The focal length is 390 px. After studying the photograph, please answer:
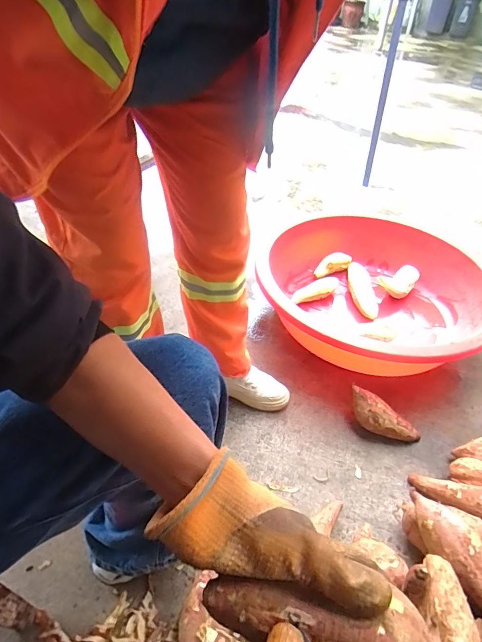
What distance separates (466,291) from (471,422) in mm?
440

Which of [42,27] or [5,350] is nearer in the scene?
[5,350]

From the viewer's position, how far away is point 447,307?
1226mm

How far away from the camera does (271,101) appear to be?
0.575m

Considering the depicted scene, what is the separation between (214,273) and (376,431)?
16.03 inches

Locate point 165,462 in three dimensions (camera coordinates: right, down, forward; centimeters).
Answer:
(-5.6, 10.8, 29.1)

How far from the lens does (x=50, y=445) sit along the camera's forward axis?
0.354m

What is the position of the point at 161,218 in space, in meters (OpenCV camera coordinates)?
(-0.254, -0.328, 1.308)

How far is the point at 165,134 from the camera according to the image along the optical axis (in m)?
0.597

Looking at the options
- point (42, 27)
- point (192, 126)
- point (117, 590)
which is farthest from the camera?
point (117, 590)

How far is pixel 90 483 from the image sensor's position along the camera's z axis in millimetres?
350

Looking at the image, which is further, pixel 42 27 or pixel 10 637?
pixel 10 637

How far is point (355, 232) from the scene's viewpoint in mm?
1375

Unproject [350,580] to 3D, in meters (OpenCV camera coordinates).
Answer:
(0.063, 0.150, 0.211)

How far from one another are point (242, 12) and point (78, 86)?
0.179 meters

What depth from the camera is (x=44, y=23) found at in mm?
397

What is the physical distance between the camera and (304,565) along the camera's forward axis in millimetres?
223

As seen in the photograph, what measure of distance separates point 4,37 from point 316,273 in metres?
1.084

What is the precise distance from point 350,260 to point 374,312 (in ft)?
0.649

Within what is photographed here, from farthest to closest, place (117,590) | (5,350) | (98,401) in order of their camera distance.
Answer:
(117,590)
(98,401)
(5,350)

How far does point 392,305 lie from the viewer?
1328mm

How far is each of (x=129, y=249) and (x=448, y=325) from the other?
3.279ft

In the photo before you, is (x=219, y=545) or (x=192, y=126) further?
(x=192, y=126)
